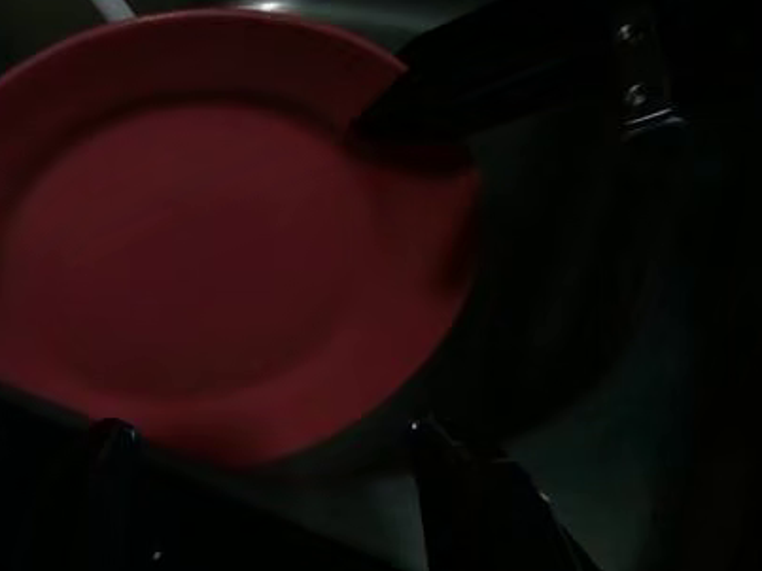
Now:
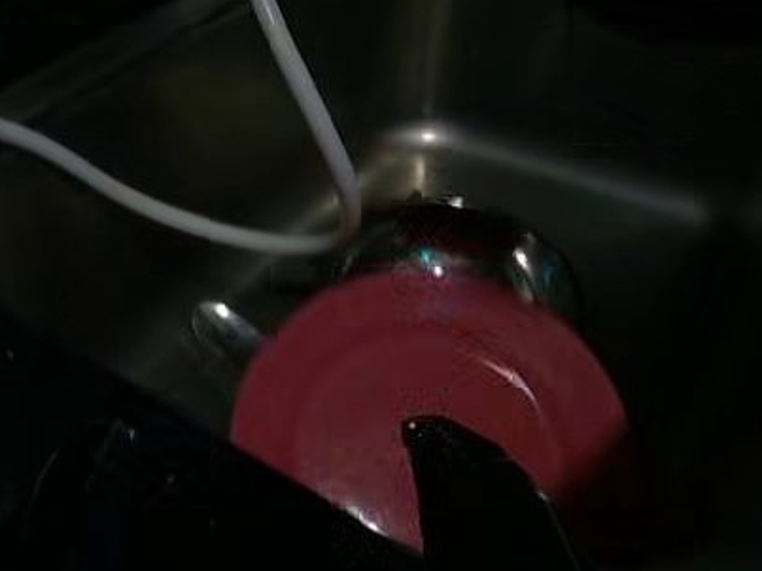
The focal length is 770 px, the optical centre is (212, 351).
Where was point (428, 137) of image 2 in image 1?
[267, 6]
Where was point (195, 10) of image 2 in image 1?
out of view
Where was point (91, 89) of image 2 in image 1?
out of view
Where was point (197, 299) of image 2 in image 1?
hidden
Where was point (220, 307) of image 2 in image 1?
hidden
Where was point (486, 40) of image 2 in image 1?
out of view
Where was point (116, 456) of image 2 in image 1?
on the gripper
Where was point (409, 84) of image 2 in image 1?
out of view
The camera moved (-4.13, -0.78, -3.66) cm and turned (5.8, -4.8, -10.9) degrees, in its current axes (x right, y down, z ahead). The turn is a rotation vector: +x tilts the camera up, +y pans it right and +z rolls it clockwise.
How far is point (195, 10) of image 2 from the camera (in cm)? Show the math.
In image 1: out of view, so can't triangulate
Depth by eye ≈ 46.4 cm
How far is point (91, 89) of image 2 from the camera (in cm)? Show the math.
In image 1: out of view, so can't triangulate
Depth by eye ≈ 41.8 cm
